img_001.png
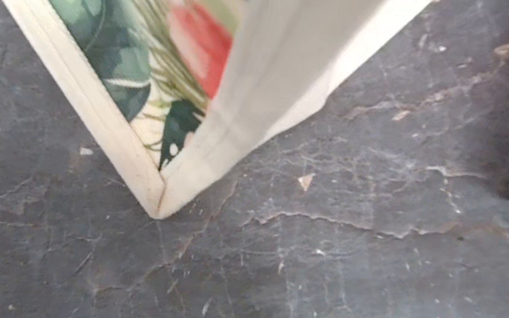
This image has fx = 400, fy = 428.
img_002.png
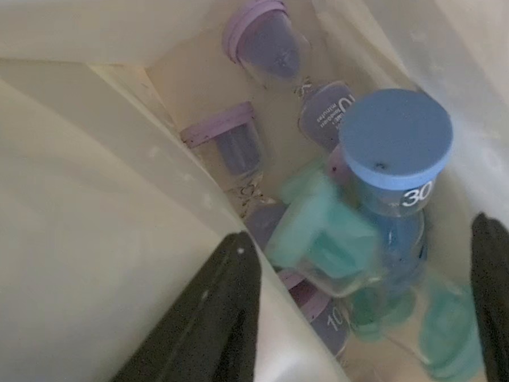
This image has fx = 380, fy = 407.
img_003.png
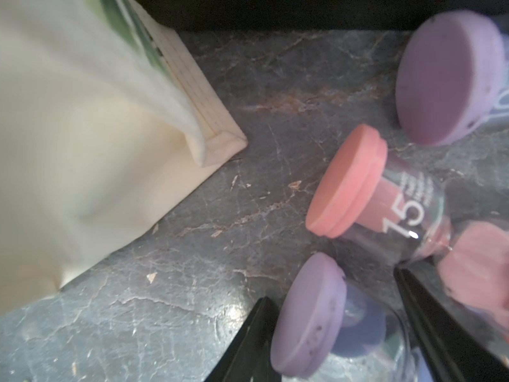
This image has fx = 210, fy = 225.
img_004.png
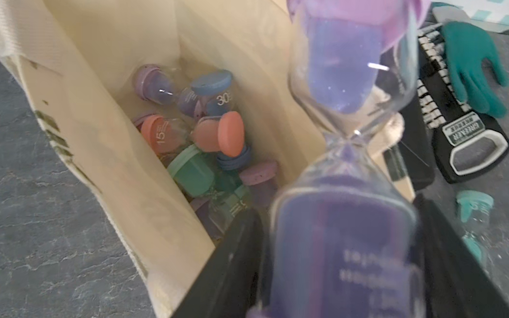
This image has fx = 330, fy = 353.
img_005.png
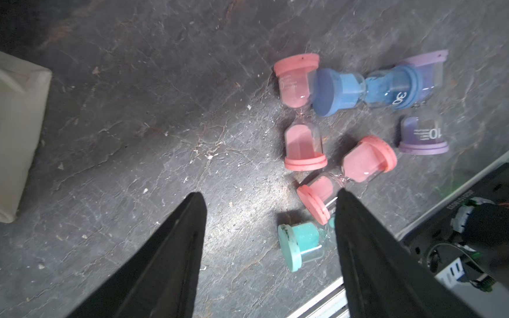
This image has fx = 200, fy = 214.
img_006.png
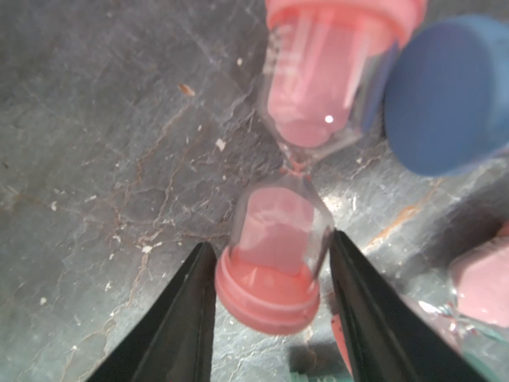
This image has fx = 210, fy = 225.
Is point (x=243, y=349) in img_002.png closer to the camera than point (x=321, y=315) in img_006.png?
Yes.
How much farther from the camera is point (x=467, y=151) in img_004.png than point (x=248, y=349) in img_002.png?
346 mm.
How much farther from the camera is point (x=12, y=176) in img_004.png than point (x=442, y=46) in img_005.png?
132 mm.
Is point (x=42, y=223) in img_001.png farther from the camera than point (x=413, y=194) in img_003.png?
Yes.
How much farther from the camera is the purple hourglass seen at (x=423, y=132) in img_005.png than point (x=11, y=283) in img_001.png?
133 mm.
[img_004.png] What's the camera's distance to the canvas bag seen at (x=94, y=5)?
Approx. 241 mm.
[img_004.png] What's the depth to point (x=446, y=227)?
Approx. 78 mm.
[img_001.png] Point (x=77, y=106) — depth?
Approx. 110 mm.
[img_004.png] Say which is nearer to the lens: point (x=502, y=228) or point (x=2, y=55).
Point (x=2, y=55).
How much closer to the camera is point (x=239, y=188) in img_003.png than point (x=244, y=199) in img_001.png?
37 mm.
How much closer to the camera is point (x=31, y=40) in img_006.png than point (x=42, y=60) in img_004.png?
72 mm.
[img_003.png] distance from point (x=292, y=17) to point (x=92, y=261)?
Approx. 122 mm.
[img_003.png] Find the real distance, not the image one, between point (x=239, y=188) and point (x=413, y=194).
Approx. 66 mm.
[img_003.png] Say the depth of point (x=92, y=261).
Approx. 88 mm.
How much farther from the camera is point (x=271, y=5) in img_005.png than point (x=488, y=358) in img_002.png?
147 mm.
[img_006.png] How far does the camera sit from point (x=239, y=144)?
Approx. 99 mm.
